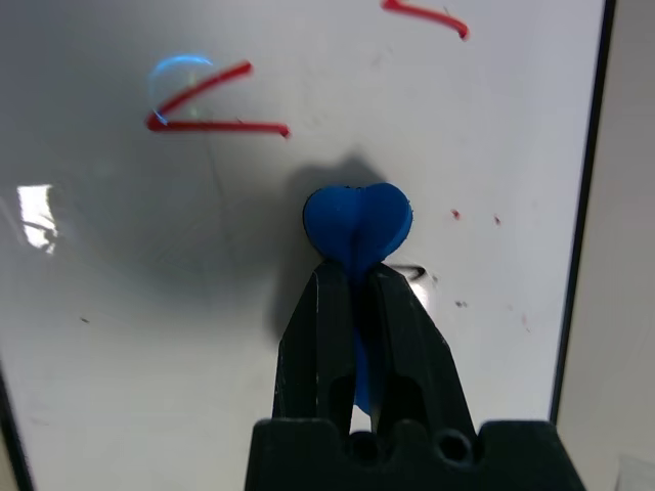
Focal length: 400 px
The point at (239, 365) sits 13.7 centimeters from the camera.
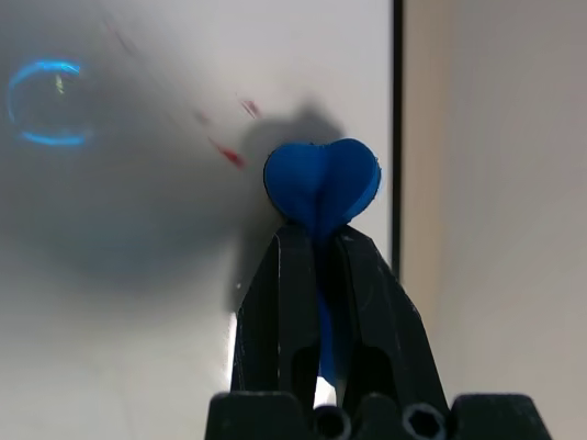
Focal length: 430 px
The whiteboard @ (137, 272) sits 12.3 centimeters from the camera.
